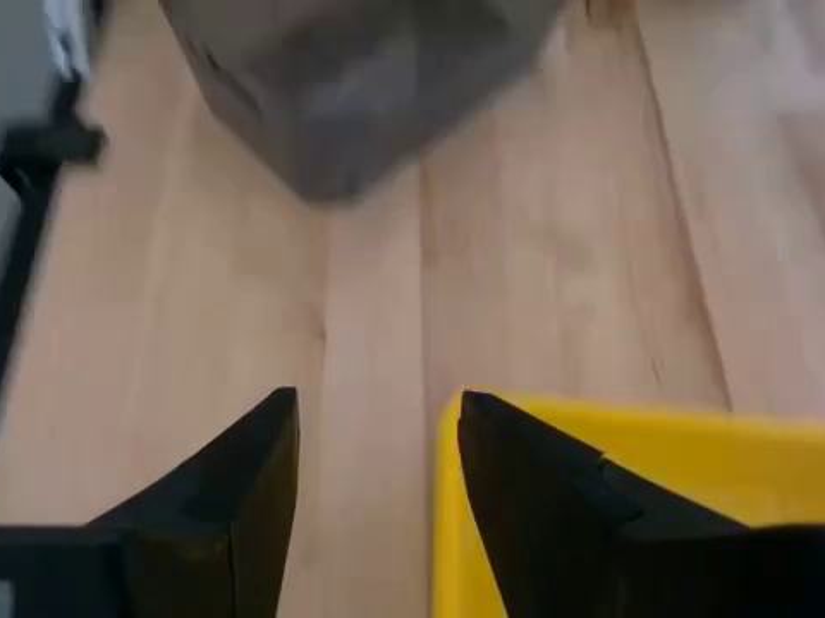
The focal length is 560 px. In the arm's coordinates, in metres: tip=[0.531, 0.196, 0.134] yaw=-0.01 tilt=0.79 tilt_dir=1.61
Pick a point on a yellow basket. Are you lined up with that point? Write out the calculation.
Yellow basket: pixel (770, 472)
Going straight down, the gripper lands at: (375, 490)
Gap right in the image ~ 0.157 m
Gap up in the image ~ 0.005 m
Image right, in the arm's axes = (cos(yaw), sin(yaw)) = (cos(-0.01), sin(-0.01)) = (1.000, -0.010)
Image up, in the arm's axes = (-sin(yaw), cos(yaw)) = (0.010, 1.000)
Move = gap right * image right + gap up * image up = 0.157 * (1.000, -0.010) + 0.005 * (0.010, 1.000) = (0.157, 0.003) m
Goal = tip + move = (0.531, 0.196) + (0.157, 0.003) = (0.688, 0.199) m
Length of the move = sqrt(0.157**2 + 0.003**2) = 0.157 m
Lined up (within 0.02 m)? 0.157 >= 0.02, so no
